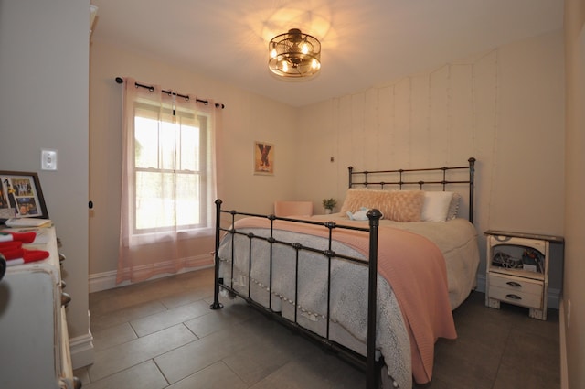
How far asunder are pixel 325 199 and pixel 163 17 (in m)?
2.96

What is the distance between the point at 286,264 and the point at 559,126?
8.96 ft

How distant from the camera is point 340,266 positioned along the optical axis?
1.44 m

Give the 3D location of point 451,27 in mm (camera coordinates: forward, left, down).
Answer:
(2373, -1430, -1509)

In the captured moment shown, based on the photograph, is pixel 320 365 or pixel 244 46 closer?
pixel 320 365

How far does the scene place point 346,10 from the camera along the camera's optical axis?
7.09ft

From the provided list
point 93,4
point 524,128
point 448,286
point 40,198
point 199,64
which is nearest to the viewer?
point 40,198

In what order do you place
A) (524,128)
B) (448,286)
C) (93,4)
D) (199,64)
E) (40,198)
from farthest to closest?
1. (199,64)
2. (524,128)
3. (93,4)
4. (448,286)
5. (40,198)

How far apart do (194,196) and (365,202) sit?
6.83ft

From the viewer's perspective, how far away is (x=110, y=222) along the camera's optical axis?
2768mm

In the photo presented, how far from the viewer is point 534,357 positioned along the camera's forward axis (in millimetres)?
1670

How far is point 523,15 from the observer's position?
221 centimetres

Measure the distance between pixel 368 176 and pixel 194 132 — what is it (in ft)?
7.84

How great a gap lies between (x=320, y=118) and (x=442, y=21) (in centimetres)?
223

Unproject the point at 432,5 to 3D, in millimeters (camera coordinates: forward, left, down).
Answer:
(2102, -1121, -1504)

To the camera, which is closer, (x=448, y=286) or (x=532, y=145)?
(x=448, y=286)

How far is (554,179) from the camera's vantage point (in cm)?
238

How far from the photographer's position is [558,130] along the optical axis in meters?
2.37

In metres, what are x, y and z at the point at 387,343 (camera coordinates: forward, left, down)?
(1.21, -0.43, 0.68)

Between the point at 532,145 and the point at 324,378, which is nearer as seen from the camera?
the point at 324,378

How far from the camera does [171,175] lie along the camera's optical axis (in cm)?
306

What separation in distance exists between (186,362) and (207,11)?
103 inches

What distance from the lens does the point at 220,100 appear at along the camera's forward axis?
3596 millimetres
